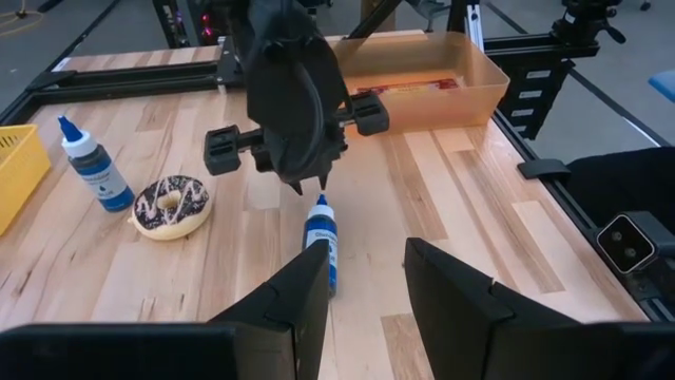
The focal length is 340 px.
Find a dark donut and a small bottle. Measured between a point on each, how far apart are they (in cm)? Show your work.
Dark donut: at (153, 216), depth ≈ 35.4 cm
Small bottle: at (90, 159), depth ≈ 35.2 cm
Gap in the image plane ≈ 8.9 cm
Depth gap = 35.4 − 35.2 = 0.2 cm
Distance = √(gap in the image plane² + depth gap²) = √(8.9² + 0.2²) = 8.9 cm
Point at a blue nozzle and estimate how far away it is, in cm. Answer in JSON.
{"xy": [71, 132], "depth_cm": 33.8}
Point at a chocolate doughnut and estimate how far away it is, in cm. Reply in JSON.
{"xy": [172, 205], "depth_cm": 37.9}
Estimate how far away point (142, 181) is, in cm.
44.0
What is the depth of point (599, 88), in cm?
227.2
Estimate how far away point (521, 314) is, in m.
0.060
